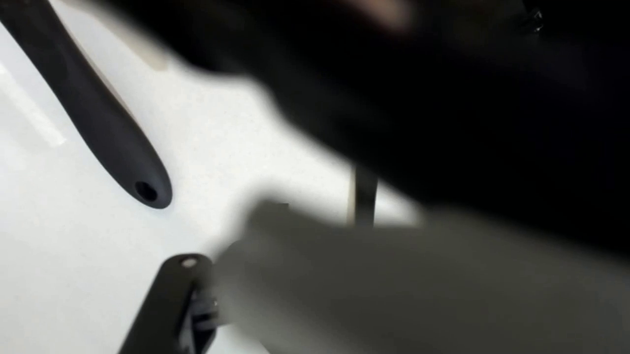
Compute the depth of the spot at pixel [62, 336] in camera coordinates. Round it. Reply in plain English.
It's roughly 25 cm from the lens.
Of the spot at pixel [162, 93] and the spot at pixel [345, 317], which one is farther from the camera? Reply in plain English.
The spot at pixel [162, 93] is further.
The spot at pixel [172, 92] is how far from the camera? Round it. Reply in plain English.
It's roughly 20 cm from the lens.
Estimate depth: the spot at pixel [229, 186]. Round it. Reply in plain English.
22 cm or so.
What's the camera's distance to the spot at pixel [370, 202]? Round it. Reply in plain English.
Approximately 22 cm.
